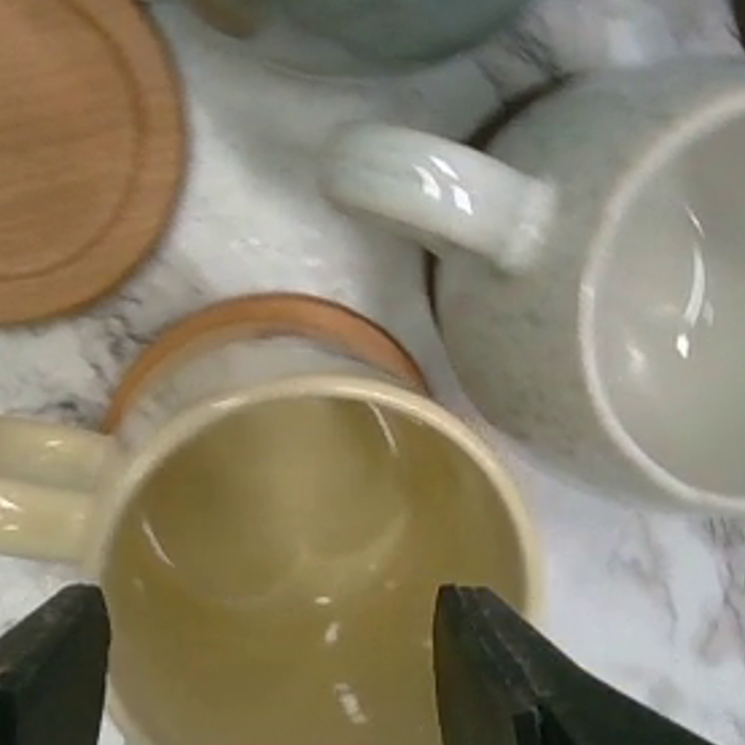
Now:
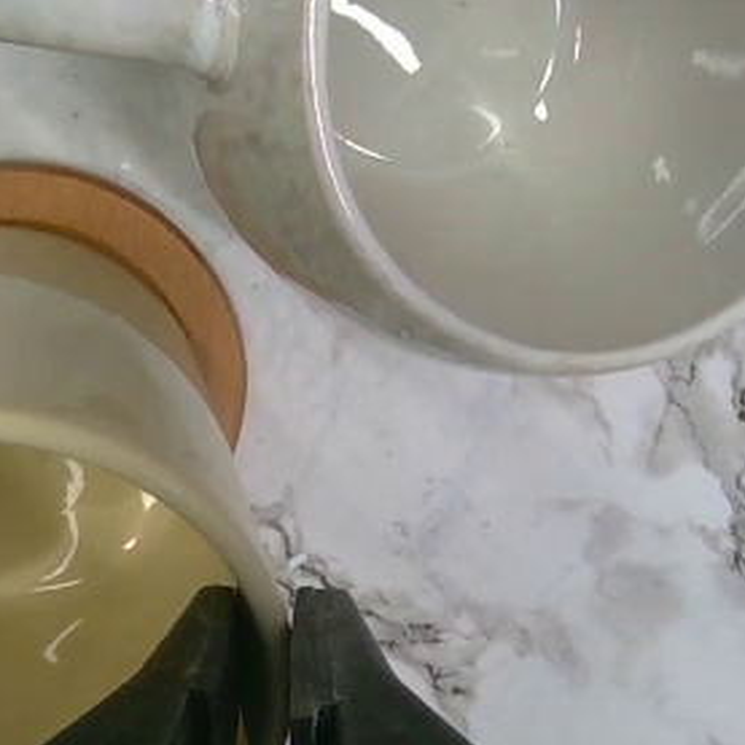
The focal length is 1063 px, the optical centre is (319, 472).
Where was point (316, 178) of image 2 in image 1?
[574, 342]
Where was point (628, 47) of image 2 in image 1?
[744, 321]
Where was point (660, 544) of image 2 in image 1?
[700, 724]
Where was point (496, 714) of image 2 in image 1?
out of view
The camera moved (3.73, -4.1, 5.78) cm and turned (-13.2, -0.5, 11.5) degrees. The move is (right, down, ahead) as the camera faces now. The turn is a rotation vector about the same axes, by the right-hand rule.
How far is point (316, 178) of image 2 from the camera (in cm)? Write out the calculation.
Same point in image 1: (574, 342)
Lens distortion: small
Without the rotation = (574, 342) rotated by (13.2, 0.5, -11.5) degrees = (542, 29)
Disparity in x = 542 − 316 = 226 px
Pixels from centre = 542 − 319 = 223 px
Depth = (focal length × move right − pixels from centre × move ahead) ÷ disparity = (1063 × 3.73 − 223 × 5.78) ÷ 226 = (3964.99 − 1288.94) ÷ 226 = 2676.05 ÷ 226 = 11.8 cm
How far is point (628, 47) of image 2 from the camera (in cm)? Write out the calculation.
Same point in image 1: (744, 321)
Lens distortion: small
Without the rotation = (744, 321) rotated by (13.2, 0.5, -11.5) degrees = (719, -34)
Disparity in x = 719 − 628 = 91 px
Pixels from centre = 719 − 319 = 400 px
Depth = (focal length × move right − pixels from centre × move ahead) ÷ disparity = (1063 × 3.73 − 400 × 5.78) ÷ 91 = (3964.99 − 2312) ÷ 91 = 1652.99 ÷ 91 = 18.2 cm
